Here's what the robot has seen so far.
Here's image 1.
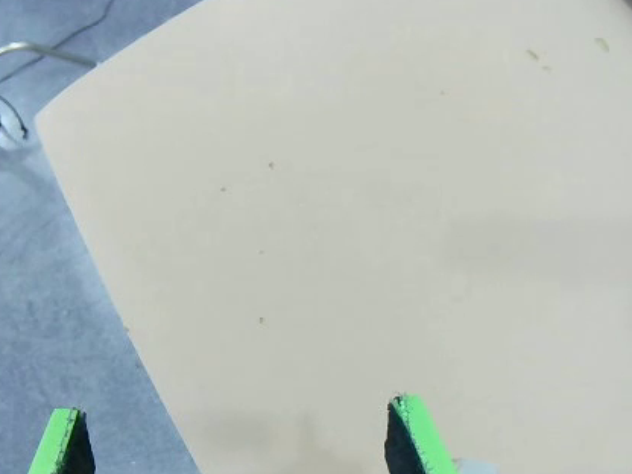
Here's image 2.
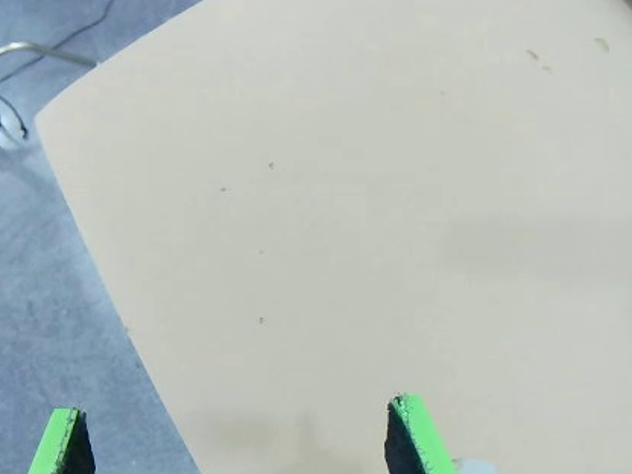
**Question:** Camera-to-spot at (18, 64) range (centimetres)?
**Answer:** around 153 centimetres

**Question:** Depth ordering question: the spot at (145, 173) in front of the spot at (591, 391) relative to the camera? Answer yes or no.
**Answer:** no

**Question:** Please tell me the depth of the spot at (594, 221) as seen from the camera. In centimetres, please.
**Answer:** around 31 centimetres

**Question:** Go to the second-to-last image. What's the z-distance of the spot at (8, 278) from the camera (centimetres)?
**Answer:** around 135 centimetres

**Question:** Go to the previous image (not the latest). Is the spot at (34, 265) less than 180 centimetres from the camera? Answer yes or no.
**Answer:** yes

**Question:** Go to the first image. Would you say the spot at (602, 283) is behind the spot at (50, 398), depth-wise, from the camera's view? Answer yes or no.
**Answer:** no

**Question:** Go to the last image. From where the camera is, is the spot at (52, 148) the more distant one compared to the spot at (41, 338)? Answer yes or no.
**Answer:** no

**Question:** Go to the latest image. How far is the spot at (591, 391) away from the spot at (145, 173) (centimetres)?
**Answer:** around 32 centimetres

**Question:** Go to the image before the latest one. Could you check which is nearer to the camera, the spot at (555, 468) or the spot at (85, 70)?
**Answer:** the spot at (555, 468)

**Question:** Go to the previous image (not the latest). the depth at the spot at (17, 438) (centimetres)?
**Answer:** around 124 centimetres

